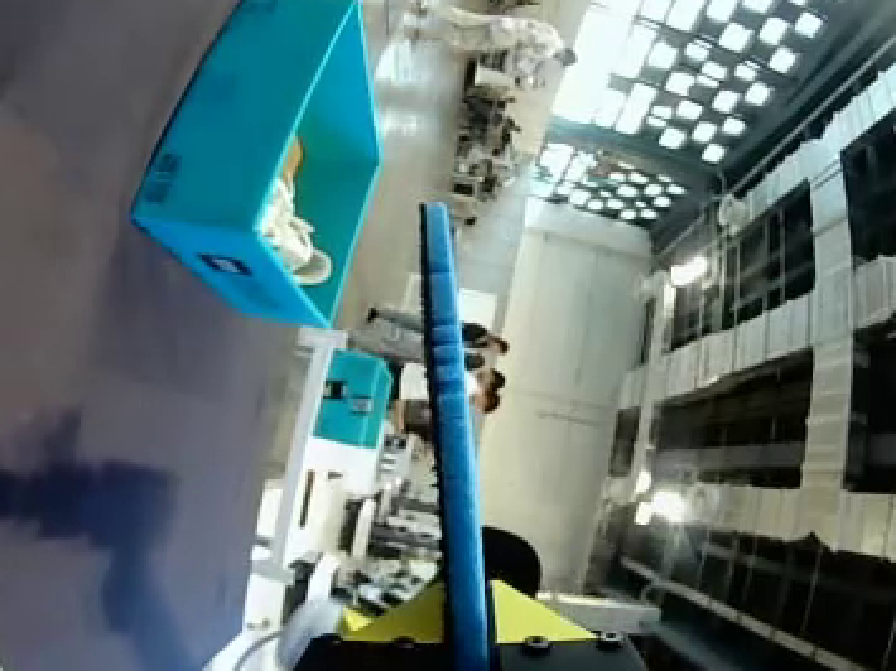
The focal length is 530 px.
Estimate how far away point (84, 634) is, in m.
0.403
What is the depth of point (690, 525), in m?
6.845
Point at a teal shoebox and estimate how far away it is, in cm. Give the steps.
Position in the image: (359, 387)
Endpoints: (345, 441), (367, 353)
Apparent size = √((367 - 345)² + (441 - 353)²) = 91 px
Actual size ≈ 28.4 cm
Distance from the camera = focal length · actual size / apparent size = 530 · 28.4 / 91 = 165.4 cm
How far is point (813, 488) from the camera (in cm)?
514.6
